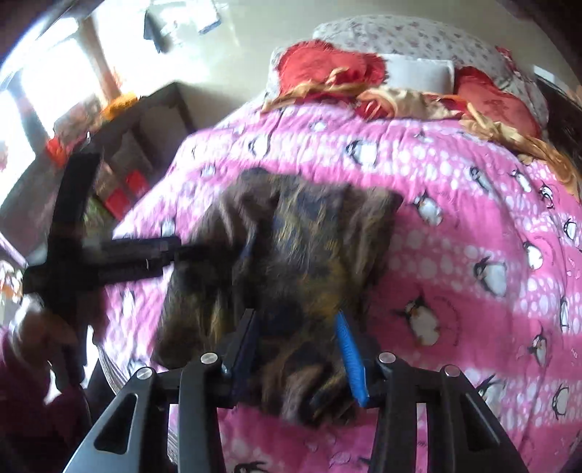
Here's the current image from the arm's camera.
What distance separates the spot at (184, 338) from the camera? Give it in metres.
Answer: 0.182 m
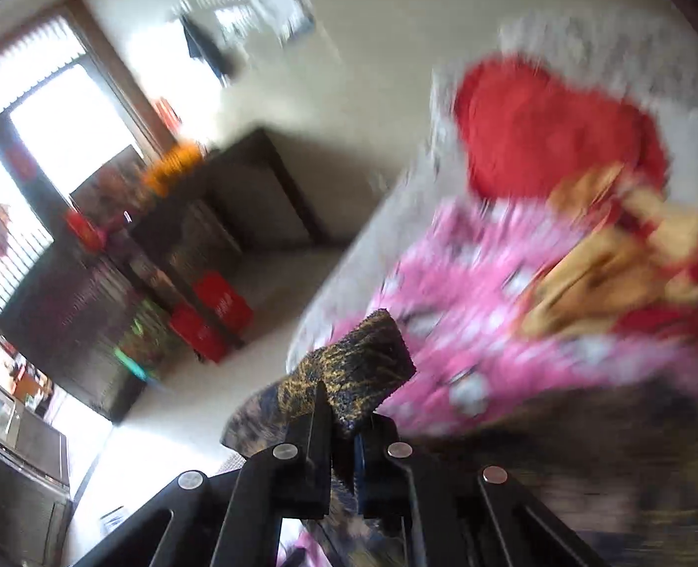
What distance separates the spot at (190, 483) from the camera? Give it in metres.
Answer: 0.055 m
